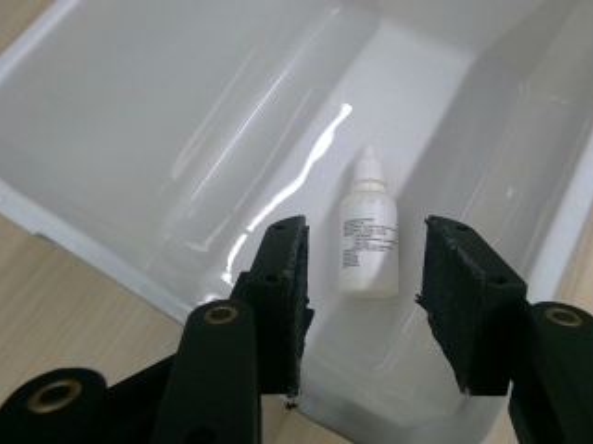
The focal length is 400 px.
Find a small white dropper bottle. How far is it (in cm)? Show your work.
Pixel: (367, 243)
Edge pixels: (340, 222), (397, 222)
Size in the image = 397 - 340 = 57 px
Actual size ≈ 3.2 cm
Depth = focal length × actual size / size in the image = 400 × 3.2 / 57 = 22.5 cm
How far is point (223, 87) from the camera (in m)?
0.244
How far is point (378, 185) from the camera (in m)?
0.241
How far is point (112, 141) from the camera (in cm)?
18.5
